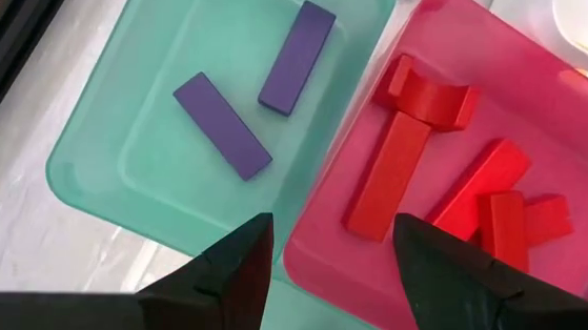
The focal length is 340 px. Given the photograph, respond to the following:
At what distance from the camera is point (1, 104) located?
22.7 cm

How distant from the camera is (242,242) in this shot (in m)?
0.082

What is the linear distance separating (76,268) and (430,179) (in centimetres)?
26.3

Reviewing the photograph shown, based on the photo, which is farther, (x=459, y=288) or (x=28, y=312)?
(x=459, y=288)

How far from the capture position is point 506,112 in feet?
0.864

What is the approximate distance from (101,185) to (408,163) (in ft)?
0.665

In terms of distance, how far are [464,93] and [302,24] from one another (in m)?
0.120

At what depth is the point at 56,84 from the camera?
0.230 meters

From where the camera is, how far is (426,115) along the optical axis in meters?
0.241

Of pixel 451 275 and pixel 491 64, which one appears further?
pixel 491 64

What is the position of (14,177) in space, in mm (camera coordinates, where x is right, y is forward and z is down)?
(-190, 227, 8)

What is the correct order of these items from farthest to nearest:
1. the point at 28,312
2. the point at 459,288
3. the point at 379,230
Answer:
1. the point at 379,230
2. the point at 459,288
3. the point at 28,312

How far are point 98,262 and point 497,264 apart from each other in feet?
0.807

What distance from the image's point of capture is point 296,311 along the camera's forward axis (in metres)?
0.248

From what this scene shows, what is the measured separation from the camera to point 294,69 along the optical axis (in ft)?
0.763

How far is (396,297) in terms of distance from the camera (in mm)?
252

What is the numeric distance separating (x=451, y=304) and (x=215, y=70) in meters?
0.214

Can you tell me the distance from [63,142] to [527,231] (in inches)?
12.02

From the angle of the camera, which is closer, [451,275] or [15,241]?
[451,275]

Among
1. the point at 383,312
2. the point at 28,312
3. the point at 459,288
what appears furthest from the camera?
the point at 383,312

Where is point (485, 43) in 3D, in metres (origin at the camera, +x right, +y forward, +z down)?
(0.120, 0.213, -0.076)

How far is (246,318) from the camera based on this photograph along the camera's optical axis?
0.075 metres

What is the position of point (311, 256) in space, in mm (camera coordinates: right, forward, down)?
(13, 244, 66)
